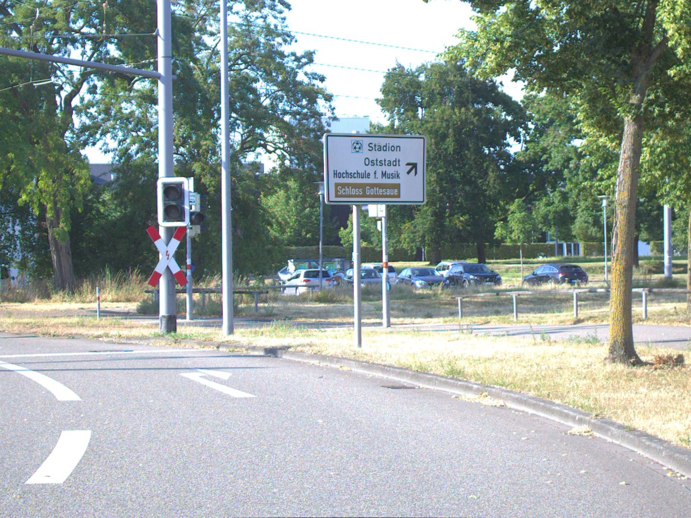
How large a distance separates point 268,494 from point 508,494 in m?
1.54

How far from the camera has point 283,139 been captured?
58.6 meters

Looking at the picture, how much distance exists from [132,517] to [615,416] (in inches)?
226

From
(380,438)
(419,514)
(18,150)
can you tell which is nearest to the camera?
(419,514)

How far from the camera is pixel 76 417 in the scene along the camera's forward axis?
14.3 metres

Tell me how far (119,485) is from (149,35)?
124 feet

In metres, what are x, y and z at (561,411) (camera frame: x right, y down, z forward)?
(2.03, 1.42, 13.95)

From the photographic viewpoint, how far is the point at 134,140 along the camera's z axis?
57061mm

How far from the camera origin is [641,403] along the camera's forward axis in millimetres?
14488

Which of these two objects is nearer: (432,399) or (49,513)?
(49,513)

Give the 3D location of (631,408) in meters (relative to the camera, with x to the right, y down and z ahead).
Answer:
(2.69, 1.39, 13.94)

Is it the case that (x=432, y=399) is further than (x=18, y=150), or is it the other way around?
(x=18, y=150)

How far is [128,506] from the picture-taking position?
9.04 meters

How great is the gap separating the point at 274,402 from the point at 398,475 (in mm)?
5693

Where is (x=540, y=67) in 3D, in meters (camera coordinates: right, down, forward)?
(2.69, -2.63, 20.43)

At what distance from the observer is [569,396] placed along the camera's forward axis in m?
15.1

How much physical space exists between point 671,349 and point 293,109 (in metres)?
39.0

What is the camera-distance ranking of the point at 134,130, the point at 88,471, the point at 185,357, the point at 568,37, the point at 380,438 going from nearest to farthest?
the point at 88,471, the point at 380,438, the point at 568,37, the point at 185,357, the point at 134,130

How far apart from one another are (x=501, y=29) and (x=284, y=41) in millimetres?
39893

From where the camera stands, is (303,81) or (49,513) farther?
(303,81)

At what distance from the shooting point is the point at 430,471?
10466 mm

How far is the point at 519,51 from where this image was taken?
18.7m

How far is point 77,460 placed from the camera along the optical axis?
11046 millimetres
